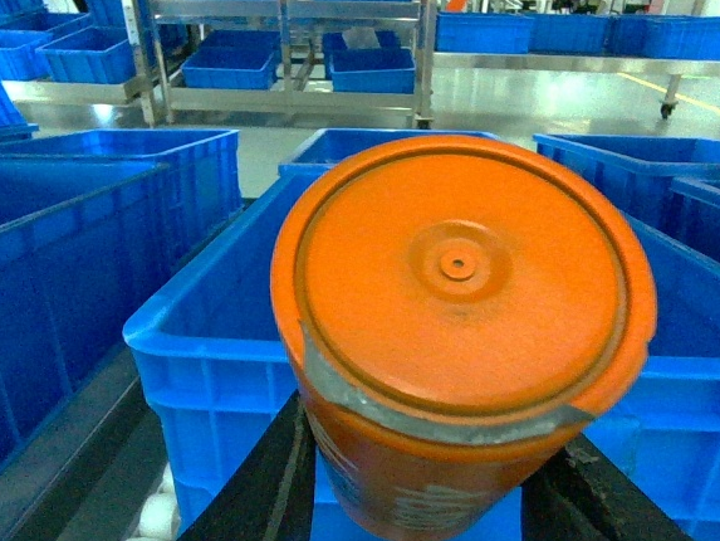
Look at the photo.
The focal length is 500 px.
The distance from the camera to the orange cap at x=456, y=277 is 62 mm.
The distance separating the orange cap at x=456, y=277 and pixel x=478, y=322 is roughly 6 mm.
As far as I can tell, pixel x=455, y=410 is 57 mm from the camera.
